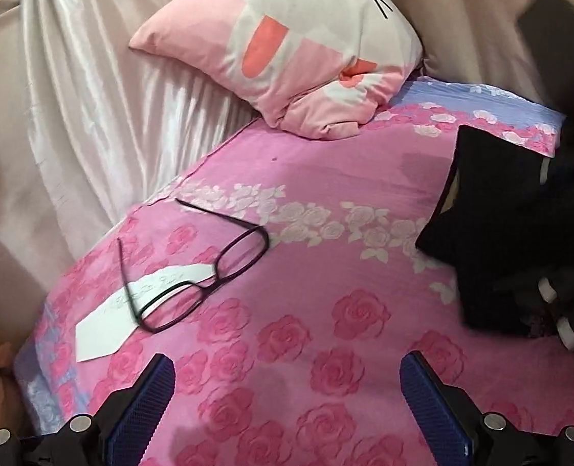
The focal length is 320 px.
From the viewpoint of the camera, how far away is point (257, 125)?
19.07 inches

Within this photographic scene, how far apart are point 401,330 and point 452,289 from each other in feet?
0.16

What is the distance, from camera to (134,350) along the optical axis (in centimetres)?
20.7

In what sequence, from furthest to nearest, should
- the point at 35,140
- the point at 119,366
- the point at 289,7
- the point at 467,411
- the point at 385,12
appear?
the point at 385,12, the point at 289,7, the point at 35,140, the point at 119,366, the point at 467,411

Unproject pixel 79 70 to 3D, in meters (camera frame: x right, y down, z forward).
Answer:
(-0.240, -0.200, 0.278)

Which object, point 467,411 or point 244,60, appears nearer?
point 467,411

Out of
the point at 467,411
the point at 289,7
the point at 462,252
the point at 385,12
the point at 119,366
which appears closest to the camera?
the point at 467,411

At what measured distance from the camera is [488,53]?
39.1cm

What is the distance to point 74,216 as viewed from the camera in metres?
0.33

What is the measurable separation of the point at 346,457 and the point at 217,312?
0.440 ft

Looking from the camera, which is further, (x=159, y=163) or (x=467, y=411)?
(x=159, y=163)

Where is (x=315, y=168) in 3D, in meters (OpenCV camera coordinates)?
(0.031, -0.071, 0.342)

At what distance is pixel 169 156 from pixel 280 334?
0.33m

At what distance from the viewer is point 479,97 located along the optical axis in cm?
42.0

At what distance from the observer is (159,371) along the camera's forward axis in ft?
0.31

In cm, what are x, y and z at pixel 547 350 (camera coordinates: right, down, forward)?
(15.6, 6.3, 13.0)

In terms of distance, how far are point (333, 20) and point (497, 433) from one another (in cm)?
43.7

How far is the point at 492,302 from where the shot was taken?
15.3 centimetres

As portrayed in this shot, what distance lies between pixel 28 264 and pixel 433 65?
0.70m

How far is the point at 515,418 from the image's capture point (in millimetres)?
110

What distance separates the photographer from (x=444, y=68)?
469mm

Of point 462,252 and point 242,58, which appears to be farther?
point 242,58

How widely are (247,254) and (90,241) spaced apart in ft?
0.81
